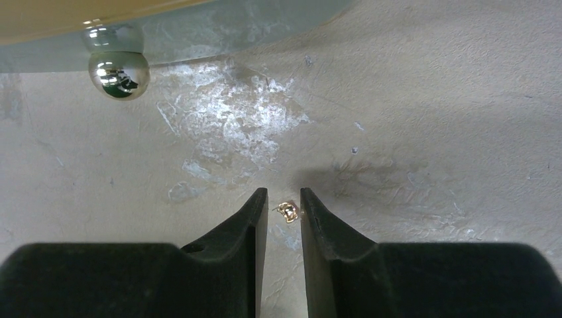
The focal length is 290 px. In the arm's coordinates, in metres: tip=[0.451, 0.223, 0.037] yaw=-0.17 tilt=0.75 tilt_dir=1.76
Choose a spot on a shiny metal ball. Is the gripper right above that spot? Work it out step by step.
Shiny metal ball: pixel (120, 73)
Going straight down, the gripper lands at: (295, 181)
Offset right in the image ≈ -0.053 m
Offset up in the image ≈ 0.057 m
Image right, in the arm's axes = (cos(yaw), sin(yaw)) = (cos(-0.17), sin(-0.17)) = (0.986, -0.169)
Image up, in the arm's axes = (-sin(yaw), cos(yaw)) = (0.169, 0.986)
Move = offset right × image right + offset up × image up = -0.053 × (0.986, -0.169) + 0.057 × (0.169, 0.986) = (-0.043, 0.065) m
Goal = tip + move = (0.451, 0.223) + (-0.043, 0.065) = (0.408, 0.288) m
Distance to move = √((-0.043)² + 0.065²) = 0.078 m
Lined up (within 0.02 m)? 0.078 ≥ 0.02, so no
